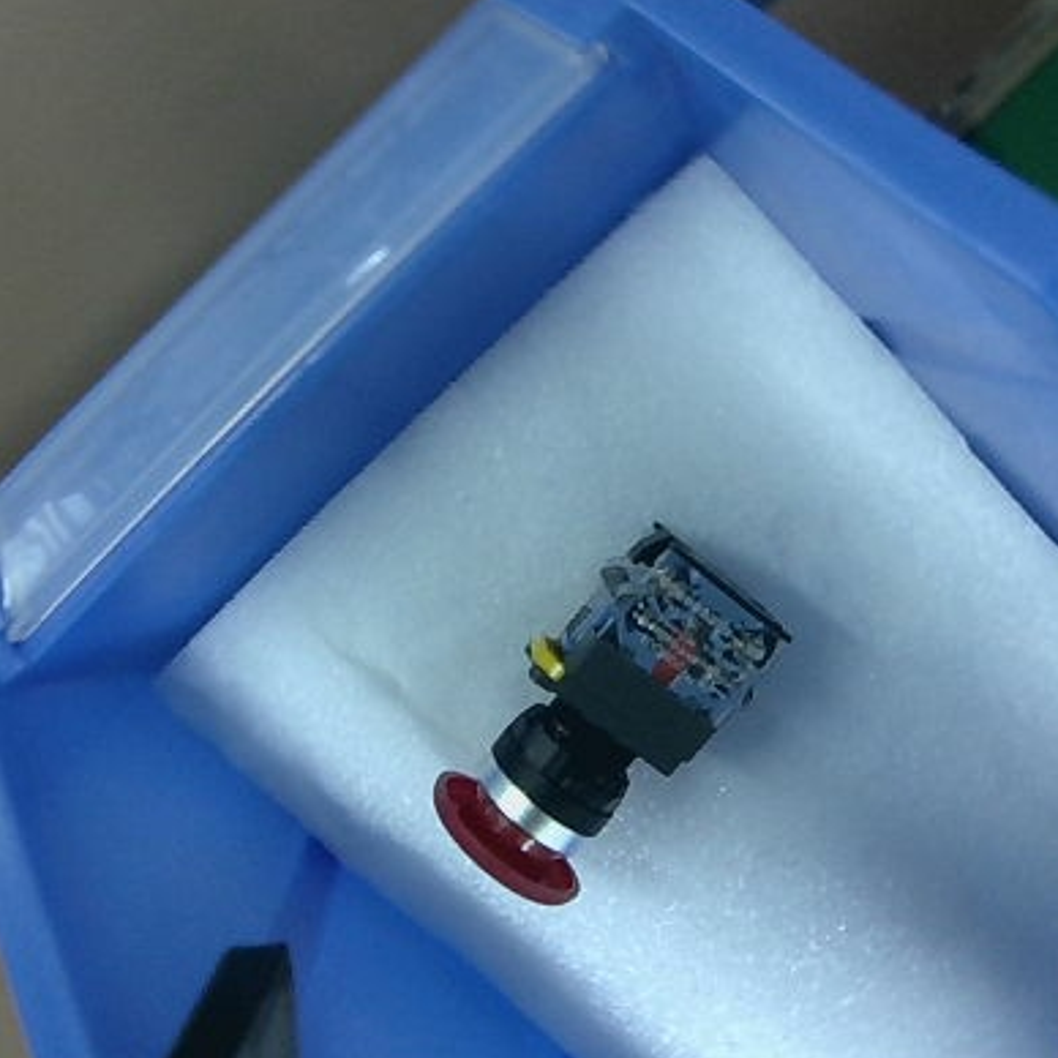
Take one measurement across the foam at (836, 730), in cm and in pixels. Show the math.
Real span ≈ 16.6 cm
Edge pixels: (532, 1014), (1043, 538)
Apparent span = √((1043 - 532)² + (1014 - 538)²) = 698 px
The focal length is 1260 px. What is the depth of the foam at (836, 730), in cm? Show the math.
Depth = focal length · real span / apparent span = 1260 · 16.6 / 698 = 30.0 cm
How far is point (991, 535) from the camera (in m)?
0.290
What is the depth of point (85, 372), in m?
0.302
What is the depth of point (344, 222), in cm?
24.3
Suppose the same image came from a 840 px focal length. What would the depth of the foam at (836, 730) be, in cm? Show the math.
Depth = focal length · real span / apparent span = 840 · 16.6 / 698 = 20.0 cm
